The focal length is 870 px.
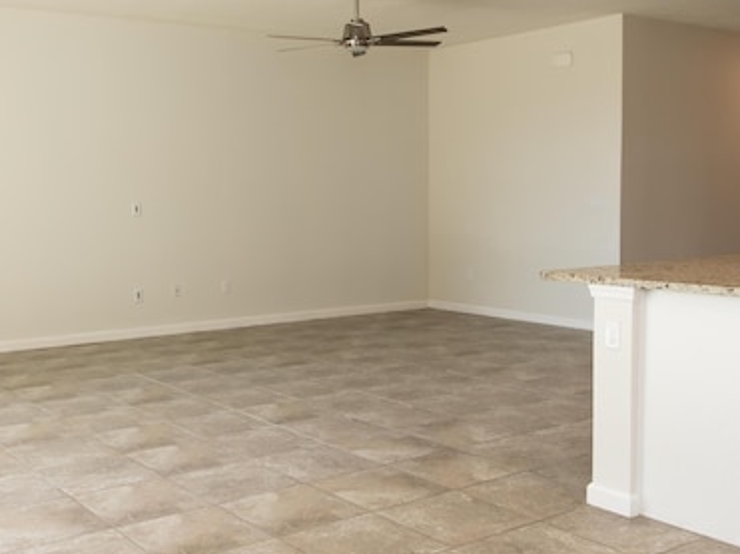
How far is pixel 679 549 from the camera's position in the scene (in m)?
3.36

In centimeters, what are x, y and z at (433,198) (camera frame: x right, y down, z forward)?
(69, -87, 966)

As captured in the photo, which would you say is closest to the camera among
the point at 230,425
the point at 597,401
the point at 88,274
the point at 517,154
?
the point at 597,401

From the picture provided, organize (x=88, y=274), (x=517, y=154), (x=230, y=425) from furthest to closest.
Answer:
(x=517, y=154) → (x=88, y=274) → (x=230, y=425)

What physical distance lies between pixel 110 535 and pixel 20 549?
1.10ft

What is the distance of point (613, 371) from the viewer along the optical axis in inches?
145

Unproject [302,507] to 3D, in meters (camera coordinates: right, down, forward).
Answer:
(-0.29, 0.96, 3.65)

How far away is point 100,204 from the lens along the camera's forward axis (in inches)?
290

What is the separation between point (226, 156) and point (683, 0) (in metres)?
4.13

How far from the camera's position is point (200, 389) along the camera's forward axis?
226 inches

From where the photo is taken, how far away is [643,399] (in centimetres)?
366

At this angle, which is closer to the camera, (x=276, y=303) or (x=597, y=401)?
(x=597, y=401)

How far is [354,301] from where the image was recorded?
9.17 m

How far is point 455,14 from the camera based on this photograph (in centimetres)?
761

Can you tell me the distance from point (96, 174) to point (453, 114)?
12.9ft

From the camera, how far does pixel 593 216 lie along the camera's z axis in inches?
323

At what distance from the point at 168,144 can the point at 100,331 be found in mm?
1797

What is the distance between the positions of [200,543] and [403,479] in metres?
1.12

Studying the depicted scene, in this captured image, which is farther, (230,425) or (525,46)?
(525,46)

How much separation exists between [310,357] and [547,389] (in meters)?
1.91

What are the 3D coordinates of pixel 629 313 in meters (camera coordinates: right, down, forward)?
(1.02, 0.14, 3.59)

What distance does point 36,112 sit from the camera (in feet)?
22.6
